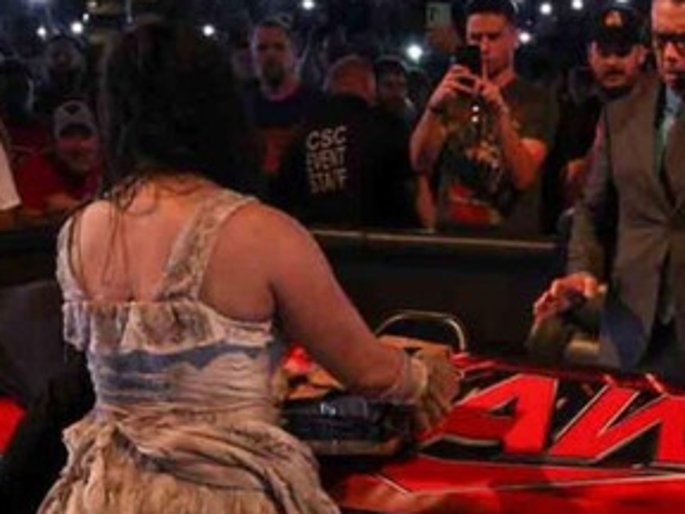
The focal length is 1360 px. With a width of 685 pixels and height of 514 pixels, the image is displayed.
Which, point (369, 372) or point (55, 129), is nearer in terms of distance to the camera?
point (369, 372)

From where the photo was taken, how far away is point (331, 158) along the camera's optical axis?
5.37m

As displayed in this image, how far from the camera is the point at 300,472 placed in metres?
2.39

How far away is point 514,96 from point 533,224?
1.58 ft

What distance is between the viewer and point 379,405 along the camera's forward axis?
2755 mm

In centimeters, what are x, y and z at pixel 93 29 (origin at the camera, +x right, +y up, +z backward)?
(-261, 242, -1542)

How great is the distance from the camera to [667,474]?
263 centimetres

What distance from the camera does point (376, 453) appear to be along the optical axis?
2.83 m

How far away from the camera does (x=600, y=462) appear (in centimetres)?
275

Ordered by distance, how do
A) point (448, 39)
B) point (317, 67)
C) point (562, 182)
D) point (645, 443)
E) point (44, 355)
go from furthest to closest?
point (317, 67) > point (448, 39) > point (562, 182) > point (44, 355) > point (645, 443)

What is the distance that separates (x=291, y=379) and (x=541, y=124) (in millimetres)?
2457

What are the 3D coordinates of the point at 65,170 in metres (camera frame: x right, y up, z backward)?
(-1.18, 0.37, -6.24)

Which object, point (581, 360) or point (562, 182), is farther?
point (562, 182)

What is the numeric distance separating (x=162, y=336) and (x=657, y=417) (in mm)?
1181

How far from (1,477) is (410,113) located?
14.4ft

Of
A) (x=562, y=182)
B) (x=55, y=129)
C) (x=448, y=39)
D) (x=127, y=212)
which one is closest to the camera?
(x=127, y=212)

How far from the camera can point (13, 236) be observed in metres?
5.48

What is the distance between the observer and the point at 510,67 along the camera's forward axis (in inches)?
199

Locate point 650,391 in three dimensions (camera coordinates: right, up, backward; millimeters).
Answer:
(705, -309, -3071)

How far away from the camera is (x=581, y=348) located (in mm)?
4016

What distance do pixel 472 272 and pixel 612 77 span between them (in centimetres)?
83

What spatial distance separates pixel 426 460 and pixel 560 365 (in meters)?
0.73

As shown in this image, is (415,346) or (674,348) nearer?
(415,346)
